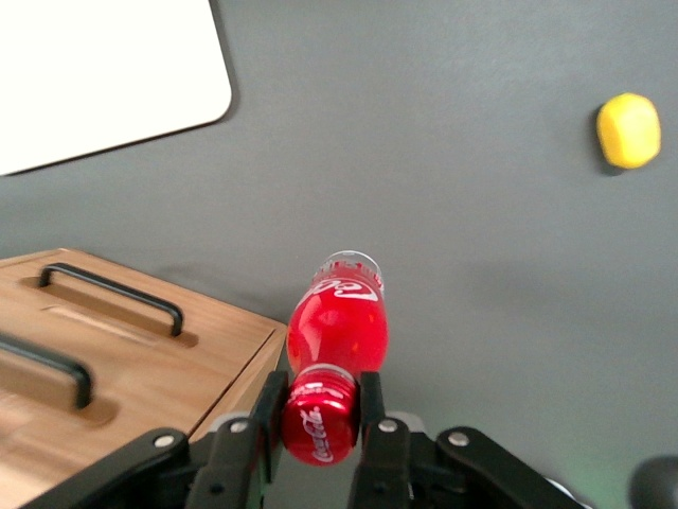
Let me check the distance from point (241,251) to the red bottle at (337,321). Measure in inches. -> 15.1 inches.
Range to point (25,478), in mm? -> 242 millimeters.
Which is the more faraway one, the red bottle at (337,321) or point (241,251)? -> Point (241,251).
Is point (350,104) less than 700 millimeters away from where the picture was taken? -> Yes.
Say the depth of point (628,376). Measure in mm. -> 539 millimeters.
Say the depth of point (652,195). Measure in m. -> 0.488 meters.
